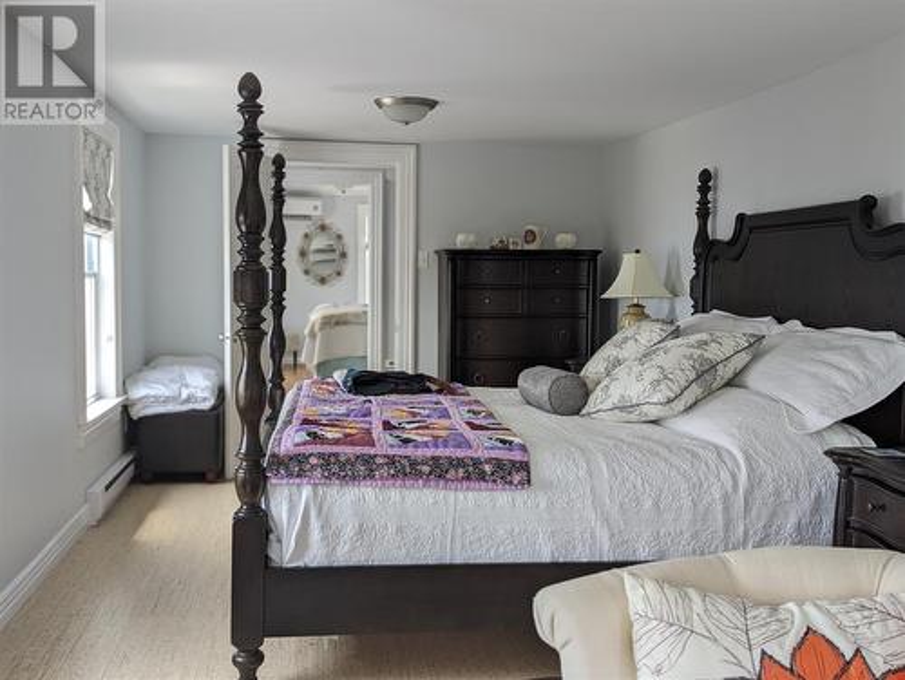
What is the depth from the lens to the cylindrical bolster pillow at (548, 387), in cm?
347.1
